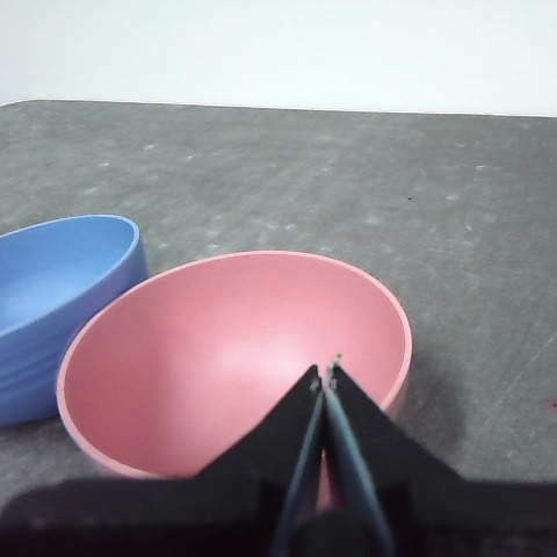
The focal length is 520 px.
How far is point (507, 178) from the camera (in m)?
0.53
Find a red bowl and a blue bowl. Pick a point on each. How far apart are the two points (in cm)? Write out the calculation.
Red bowl: pixel (182, 364), depth ≈ 28.2 cm
Blue bowl: pixel (26, 287), depth ≈ 34.4 cm
Difference across the image ≈ 12.5 cm
Depth difference = 34.4 - 28.2 = 6.2 cm
Total distance = √(difference across the image² + depth difference²) = √(12.5² + 6.2²) = 14.0 cm
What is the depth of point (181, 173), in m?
0.60
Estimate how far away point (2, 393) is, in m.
0.24
